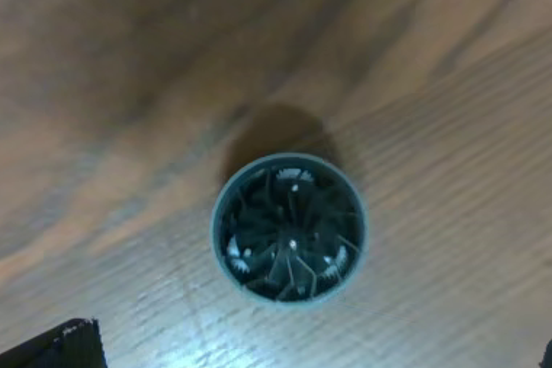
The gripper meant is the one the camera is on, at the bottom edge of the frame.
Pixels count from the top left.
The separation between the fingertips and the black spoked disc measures 6.1 centimeters.
